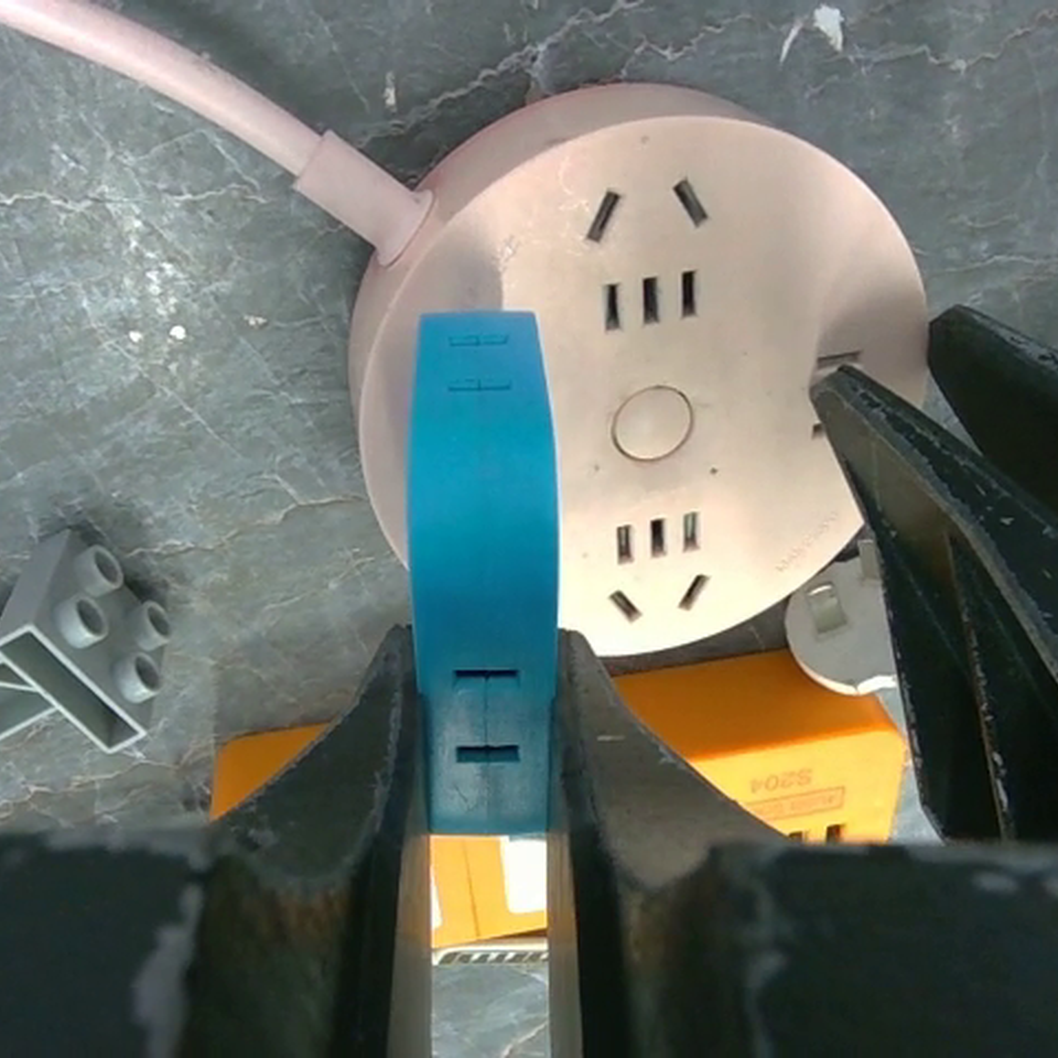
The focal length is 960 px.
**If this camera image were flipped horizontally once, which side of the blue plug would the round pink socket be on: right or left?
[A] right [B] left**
[B]

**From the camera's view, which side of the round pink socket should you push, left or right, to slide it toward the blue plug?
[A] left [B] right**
[B]

